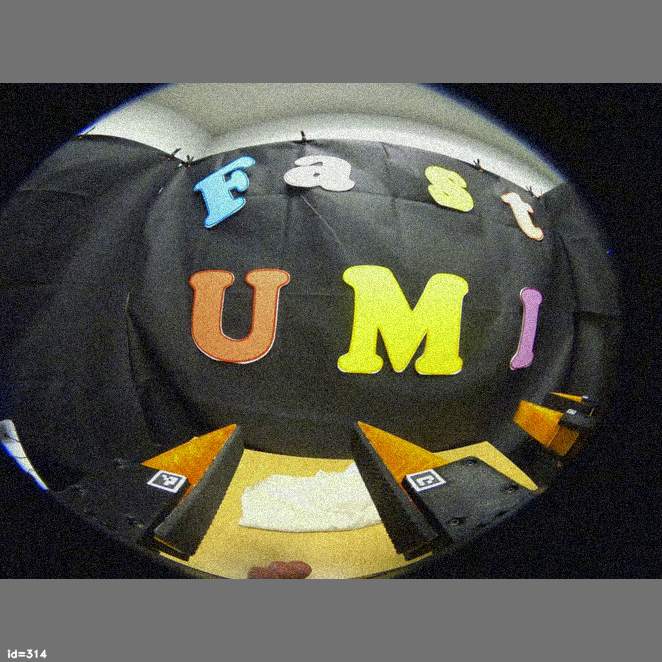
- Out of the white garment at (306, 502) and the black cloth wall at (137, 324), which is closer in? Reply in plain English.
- It's the white garment.
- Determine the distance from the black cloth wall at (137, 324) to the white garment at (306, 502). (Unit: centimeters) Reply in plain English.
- I'd say 74.7 cm.
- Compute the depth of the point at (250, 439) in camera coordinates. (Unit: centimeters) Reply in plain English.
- Looks like 54.4 cm.
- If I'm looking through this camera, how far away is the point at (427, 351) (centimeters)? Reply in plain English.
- 49.6 cm or so.
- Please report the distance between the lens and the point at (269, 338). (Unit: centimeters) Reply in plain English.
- Close to 52.5 cm.
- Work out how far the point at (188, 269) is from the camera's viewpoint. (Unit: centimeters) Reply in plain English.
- Roughly 51.7 cm.
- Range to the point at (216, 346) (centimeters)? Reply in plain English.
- I'd say 52.7 cm.
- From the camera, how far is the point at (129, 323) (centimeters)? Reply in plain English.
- That's 48.1 cm.
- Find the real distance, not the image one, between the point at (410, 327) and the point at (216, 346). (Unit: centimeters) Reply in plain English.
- About 49.0 cm apart.
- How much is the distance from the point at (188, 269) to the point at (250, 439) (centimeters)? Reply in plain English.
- The distance is about 59.9 cm.
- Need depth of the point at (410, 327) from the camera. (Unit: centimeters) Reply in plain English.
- Approximately 49.1 cm.
